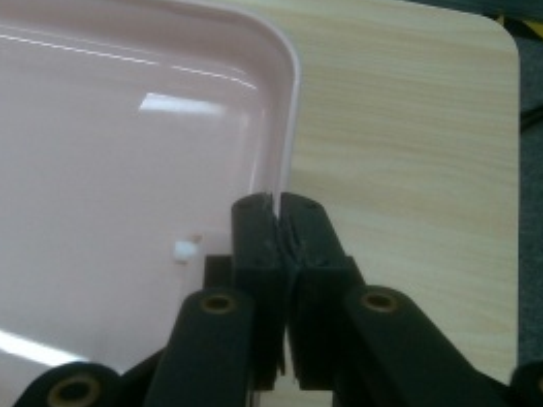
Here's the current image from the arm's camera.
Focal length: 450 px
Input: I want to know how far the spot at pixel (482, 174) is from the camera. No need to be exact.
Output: 0.25 m or so.
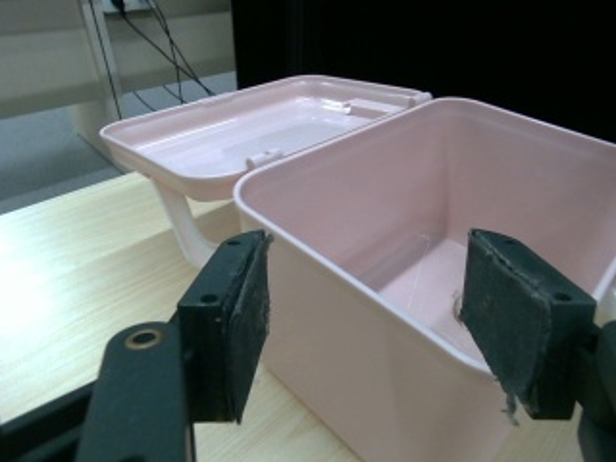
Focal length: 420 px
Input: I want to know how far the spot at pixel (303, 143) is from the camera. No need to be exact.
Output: 0.34 m or so.
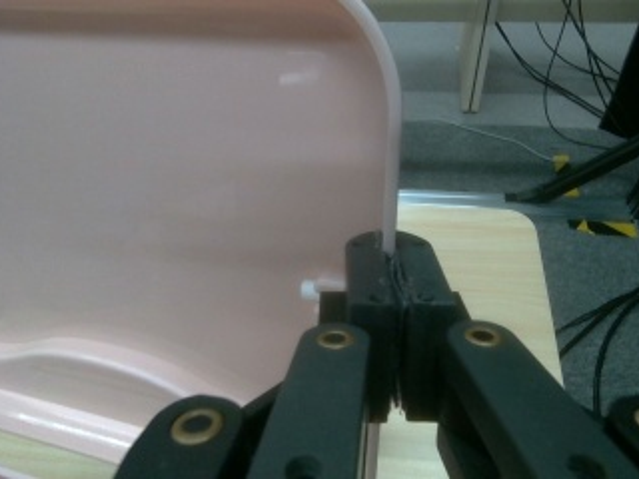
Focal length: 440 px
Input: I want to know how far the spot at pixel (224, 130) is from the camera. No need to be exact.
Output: 0.15 m or so.
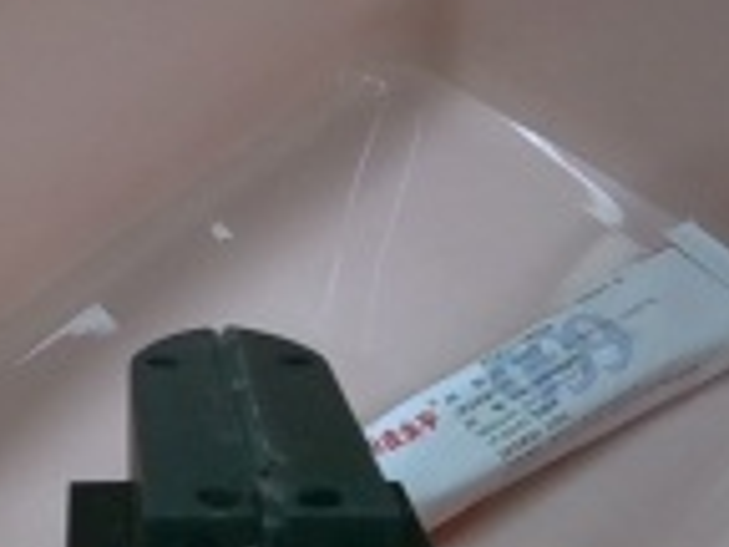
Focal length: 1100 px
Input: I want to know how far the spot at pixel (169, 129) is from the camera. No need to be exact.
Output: 0.26 m or so.
